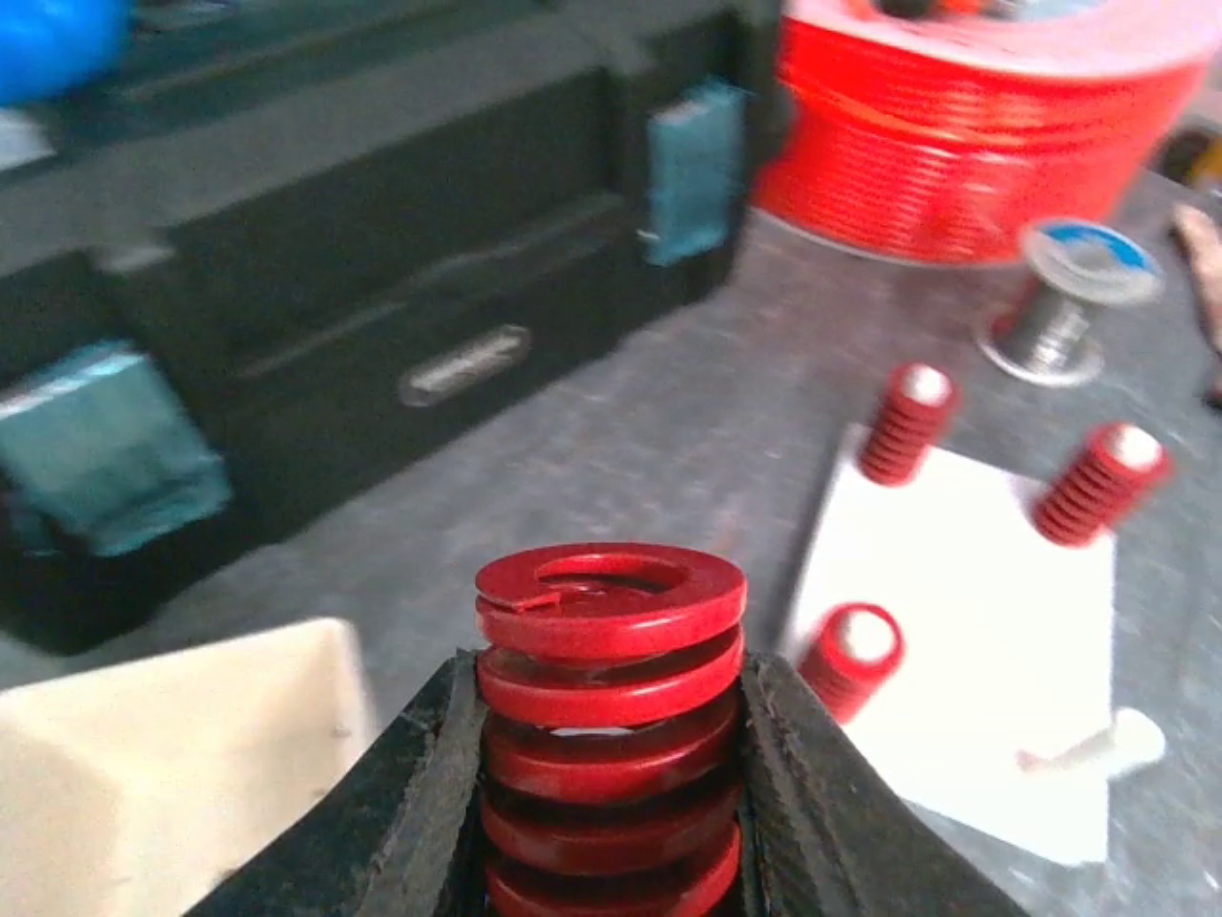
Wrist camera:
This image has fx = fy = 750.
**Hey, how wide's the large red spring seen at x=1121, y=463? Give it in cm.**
3.0cm

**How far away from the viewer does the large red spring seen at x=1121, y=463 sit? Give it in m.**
0.290m

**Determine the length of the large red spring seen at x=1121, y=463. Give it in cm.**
6.3cm

